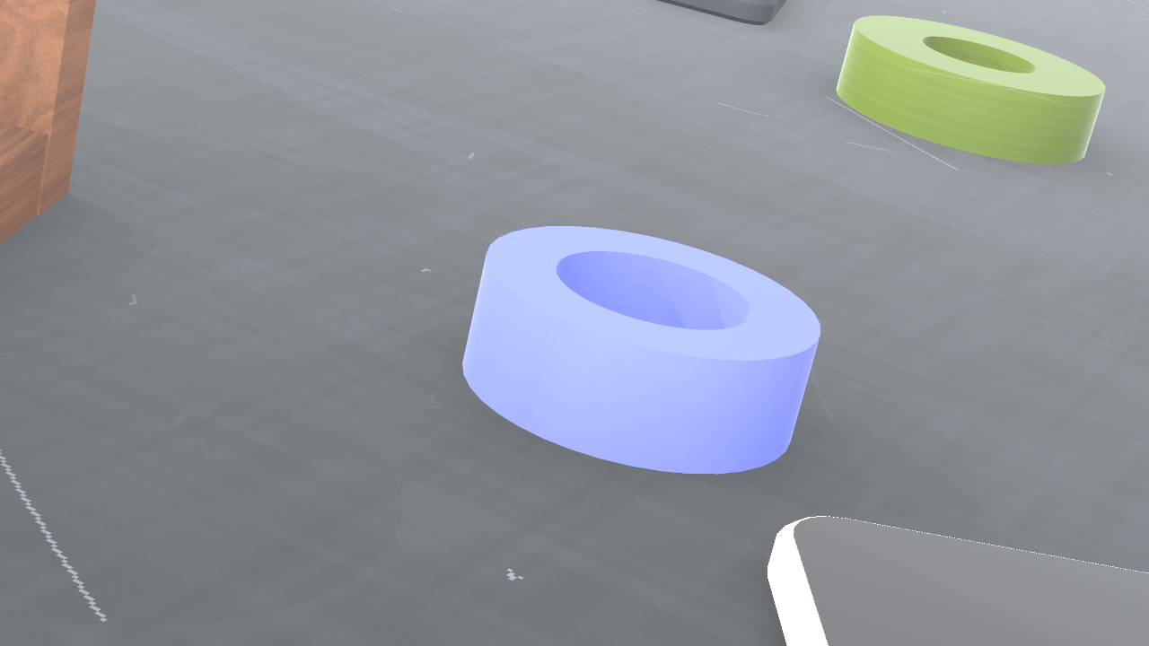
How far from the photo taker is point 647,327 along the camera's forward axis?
32.4cm

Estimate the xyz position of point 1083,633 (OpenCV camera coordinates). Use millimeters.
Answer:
(67, 41, 283)

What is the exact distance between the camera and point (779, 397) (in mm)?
329

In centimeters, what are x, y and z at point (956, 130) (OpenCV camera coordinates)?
(9.9, -5.0, 55.8)

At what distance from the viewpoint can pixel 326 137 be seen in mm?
445

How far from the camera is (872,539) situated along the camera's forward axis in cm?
29.6

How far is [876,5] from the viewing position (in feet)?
2.39

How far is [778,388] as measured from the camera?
1.075ft

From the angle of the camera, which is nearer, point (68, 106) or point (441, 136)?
point (68, 106)

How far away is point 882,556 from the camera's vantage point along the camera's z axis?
29.2 centimetres

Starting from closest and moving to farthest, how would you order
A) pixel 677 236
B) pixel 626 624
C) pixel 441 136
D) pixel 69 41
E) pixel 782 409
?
pixel 626 624 < pixel 782 409 < pixel 69 41 < pixel 677 236 < pixel 441 136

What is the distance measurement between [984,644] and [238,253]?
156 millimetres

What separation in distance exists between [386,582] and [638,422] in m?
0.06

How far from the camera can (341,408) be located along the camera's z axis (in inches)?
12.54

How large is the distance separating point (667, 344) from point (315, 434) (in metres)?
0.05

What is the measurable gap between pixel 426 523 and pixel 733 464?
0.06m

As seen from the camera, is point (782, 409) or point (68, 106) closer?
point (782, 409)

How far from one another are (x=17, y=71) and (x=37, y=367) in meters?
0.07

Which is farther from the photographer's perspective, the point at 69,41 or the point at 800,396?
the point at 69,41

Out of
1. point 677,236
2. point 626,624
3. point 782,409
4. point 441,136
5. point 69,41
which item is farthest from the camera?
point 441,136

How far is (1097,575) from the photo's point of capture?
30.2cm

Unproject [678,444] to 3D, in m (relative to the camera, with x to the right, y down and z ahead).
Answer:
(0.016, 0.018, 0.322)

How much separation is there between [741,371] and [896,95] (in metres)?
0.26
